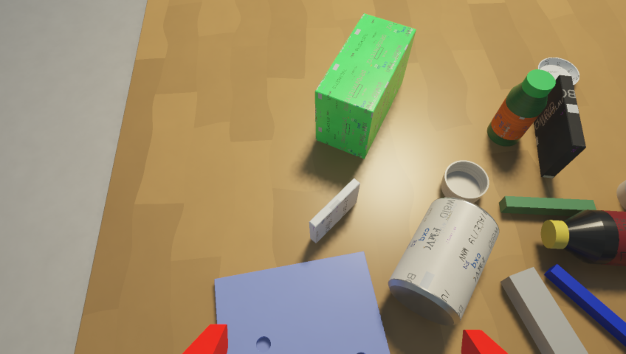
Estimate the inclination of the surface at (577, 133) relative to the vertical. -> 90°
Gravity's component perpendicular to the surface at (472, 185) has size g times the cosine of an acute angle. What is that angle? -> 0°
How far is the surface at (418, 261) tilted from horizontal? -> 37°
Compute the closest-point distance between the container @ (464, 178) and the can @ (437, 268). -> 0.029m
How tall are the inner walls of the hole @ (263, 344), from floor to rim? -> 0.007m
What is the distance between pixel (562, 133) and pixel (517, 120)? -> 0.048m
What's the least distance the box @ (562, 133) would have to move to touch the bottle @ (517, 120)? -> 0.019m
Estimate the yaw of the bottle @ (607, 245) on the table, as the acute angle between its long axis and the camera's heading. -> 84°
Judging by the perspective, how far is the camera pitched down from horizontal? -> 61°
